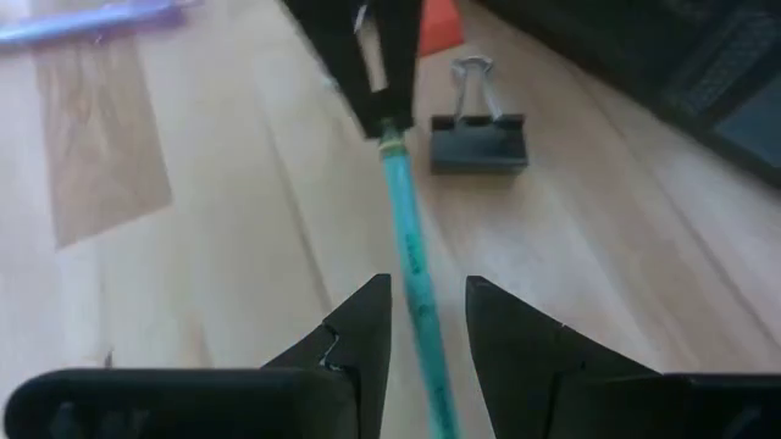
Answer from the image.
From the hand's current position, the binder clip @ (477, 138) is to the right.
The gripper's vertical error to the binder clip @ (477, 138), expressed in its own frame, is 3.5 centimetres up.
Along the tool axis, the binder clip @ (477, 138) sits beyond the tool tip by 4.1 centimetres.
